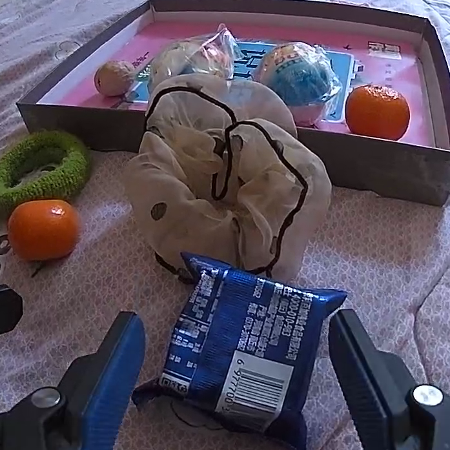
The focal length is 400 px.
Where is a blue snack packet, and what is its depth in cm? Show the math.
Position in the image: (250, 353)
Edges: (173, 326), (313, 370)
Apparent size = sqrt((313 - 173)^2 + (370 - 326)^2) = 147 px
Actual size: about 5.3 cm
Distance from the camera = focal length * actual size / apparent size = 400 * 5.3 / 147 = 14.4 cm
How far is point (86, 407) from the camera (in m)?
0.073
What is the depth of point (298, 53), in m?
0.223
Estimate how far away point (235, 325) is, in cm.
13.8
